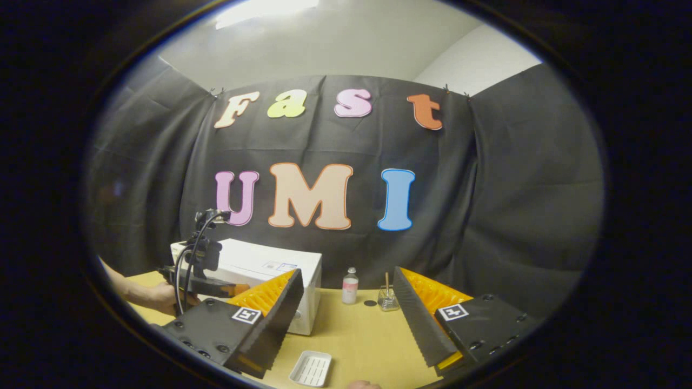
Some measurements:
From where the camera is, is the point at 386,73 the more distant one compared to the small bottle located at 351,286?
yes
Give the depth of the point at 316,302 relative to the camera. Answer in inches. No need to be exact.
19 inches
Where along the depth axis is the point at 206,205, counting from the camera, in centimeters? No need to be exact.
70 centimeters
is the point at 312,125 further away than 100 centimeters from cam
no
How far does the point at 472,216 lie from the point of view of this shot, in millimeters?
715 millimeters
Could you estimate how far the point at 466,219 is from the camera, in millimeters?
742 millimeters
